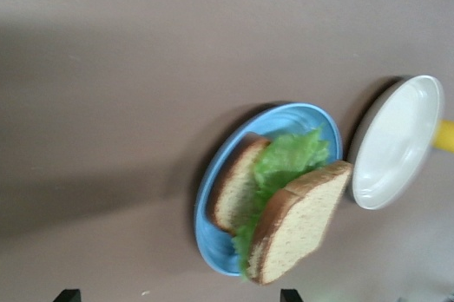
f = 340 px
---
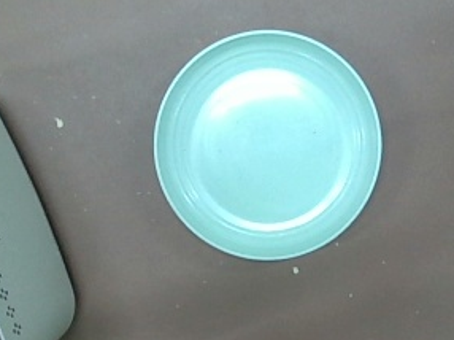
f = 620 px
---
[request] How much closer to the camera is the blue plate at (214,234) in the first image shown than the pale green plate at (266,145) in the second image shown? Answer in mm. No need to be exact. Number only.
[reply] 202
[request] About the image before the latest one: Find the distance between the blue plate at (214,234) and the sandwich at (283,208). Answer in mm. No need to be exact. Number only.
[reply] 96
